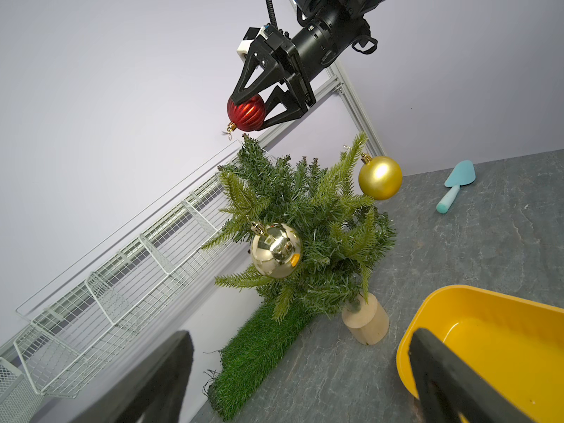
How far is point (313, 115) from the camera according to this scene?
0.809 meters

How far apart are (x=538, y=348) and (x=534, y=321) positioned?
38 millimetres

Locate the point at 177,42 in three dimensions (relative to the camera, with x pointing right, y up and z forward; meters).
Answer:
(-0.259, 0.398, 0.609)

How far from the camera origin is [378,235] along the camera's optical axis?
327 mm

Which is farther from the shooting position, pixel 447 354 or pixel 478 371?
pixel 478 371

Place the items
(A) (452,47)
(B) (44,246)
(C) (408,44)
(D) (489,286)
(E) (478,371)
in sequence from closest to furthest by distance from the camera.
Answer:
1. (E) (478,371)
2. (D) (489,286)
3. (B) (44,246)
4. (A) (452,47)
5. (C) (408,44)

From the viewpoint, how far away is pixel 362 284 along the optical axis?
12.21 inches

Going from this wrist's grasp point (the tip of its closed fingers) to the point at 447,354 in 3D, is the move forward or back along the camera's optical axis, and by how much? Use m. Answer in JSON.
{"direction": "back", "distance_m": 0.021}

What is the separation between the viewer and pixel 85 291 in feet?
1.766

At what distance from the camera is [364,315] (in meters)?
0.428

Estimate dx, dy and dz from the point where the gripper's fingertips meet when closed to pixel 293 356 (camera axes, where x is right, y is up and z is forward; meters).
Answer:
(0.023, -0.252, 0.433)

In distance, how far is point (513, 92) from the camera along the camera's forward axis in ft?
1.668

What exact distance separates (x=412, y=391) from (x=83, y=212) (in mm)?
666

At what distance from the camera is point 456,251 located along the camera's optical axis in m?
0.459

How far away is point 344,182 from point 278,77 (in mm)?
159

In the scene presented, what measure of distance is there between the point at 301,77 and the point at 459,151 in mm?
613

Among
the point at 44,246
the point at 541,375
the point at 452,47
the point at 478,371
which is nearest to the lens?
the point at 541,375

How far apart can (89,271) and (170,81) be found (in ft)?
1.478

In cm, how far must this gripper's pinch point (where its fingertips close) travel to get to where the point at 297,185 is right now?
30.6

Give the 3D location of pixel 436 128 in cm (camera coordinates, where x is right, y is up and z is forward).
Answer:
(46.9, 23.7, 68.7)

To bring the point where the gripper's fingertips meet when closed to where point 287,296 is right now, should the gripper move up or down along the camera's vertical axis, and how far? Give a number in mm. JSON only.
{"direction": "down", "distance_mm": 65}

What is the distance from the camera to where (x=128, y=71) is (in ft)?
1.849

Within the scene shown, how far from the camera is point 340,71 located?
0.815 m

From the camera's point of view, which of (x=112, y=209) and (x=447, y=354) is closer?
(x=447, y=354)

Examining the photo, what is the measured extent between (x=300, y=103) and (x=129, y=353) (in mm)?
642

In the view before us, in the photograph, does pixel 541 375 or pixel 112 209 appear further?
pixel 112 209

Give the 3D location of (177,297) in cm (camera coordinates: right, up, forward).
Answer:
(-26.6, -20.7, 63.1)
